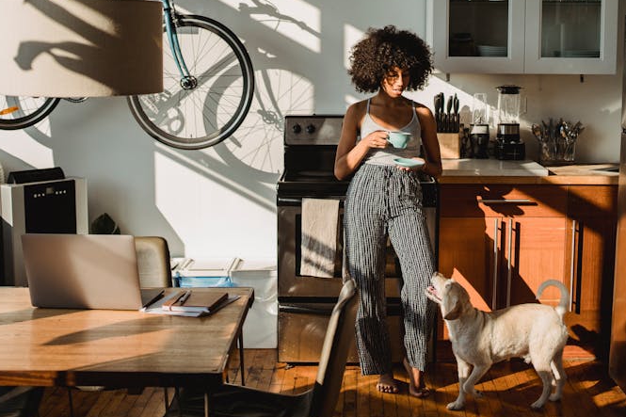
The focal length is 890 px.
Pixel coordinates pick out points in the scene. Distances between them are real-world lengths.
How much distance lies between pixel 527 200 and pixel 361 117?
0.97 meters

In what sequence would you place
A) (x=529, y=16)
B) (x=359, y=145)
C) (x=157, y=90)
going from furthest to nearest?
(x=529, y=16), (x=359, y=145), (x=157, y=90)

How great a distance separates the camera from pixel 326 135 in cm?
442

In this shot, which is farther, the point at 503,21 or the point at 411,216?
the point at 503,21

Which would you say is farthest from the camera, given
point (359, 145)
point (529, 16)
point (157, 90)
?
point (529, 16)

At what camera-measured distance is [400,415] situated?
3.63 meters

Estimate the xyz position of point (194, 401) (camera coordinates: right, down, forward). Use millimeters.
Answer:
(-357, 580, 2691)

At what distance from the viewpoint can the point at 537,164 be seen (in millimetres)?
4454

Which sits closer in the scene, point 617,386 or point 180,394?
point 180,394

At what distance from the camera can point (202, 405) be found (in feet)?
8.70

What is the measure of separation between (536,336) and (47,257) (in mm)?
2027

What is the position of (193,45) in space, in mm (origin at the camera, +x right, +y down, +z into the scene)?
(-617, -841, 4618)

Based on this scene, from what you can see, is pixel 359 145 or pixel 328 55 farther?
pixel 328 55

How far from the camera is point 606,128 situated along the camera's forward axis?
4.73 m

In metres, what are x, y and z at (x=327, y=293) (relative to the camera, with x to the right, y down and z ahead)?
(0.07, 0.39, 4.13)

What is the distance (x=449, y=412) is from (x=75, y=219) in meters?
2.06

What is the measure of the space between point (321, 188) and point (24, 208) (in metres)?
1.40

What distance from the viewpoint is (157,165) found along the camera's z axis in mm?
4764

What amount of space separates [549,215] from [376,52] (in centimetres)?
121

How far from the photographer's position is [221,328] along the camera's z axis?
103 inches

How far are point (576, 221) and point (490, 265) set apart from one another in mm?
445

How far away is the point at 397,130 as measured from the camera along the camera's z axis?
3678mm

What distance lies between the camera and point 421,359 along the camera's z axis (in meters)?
3.76
